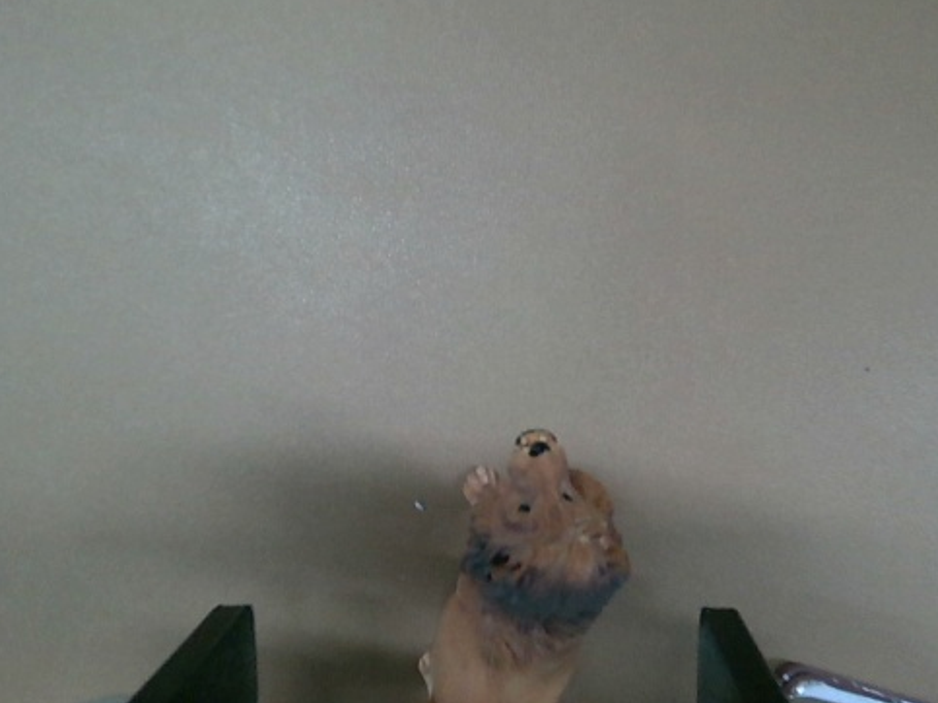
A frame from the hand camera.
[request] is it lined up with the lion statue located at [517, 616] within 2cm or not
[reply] yes
